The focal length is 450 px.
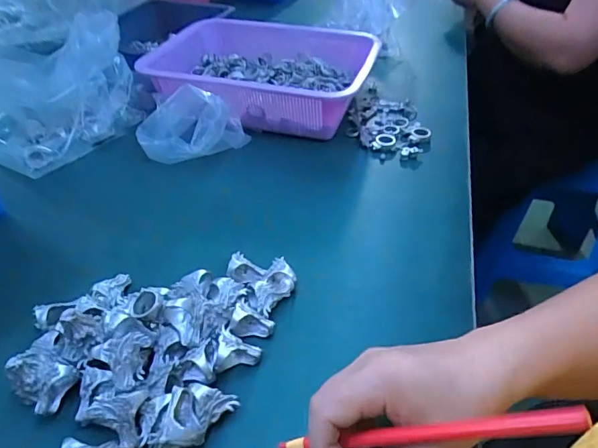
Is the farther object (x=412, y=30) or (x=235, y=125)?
(x=412, y=30)

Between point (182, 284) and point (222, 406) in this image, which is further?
point (182, 284)

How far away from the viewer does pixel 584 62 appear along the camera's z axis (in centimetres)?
70.7

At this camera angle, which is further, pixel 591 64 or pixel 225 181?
pixel 591 64

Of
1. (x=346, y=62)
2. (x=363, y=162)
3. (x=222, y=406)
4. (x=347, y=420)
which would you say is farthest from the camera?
(x=346, y=62)

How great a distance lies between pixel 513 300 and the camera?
1.180 m

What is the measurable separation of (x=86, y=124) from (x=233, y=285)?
1.162 ft

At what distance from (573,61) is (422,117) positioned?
300 millimetres

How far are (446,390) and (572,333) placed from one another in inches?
3.56

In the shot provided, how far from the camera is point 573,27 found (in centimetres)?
68.9

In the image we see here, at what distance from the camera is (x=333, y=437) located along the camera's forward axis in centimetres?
25.1

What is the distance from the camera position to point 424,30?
765mm

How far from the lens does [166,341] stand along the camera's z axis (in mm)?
348

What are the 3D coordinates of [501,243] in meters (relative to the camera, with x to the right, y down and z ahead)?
(0.478, 0.045, 1.064)

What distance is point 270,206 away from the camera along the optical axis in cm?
58.9

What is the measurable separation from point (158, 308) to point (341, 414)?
0.174m

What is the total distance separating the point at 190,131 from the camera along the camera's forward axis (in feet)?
1.913

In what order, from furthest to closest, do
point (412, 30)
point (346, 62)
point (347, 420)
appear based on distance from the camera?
point (412, 30) → point (346, 62) → point (347, 420)

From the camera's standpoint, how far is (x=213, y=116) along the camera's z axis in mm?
536

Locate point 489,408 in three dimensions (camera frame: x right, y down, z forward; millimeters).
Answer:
(104, 101, 245)

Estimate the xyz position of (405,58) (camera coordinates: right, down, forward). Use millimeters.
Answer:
(173, -270, 731)

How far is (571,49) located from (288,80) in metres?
0.439

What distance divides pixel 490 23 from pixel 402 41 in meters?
0.163
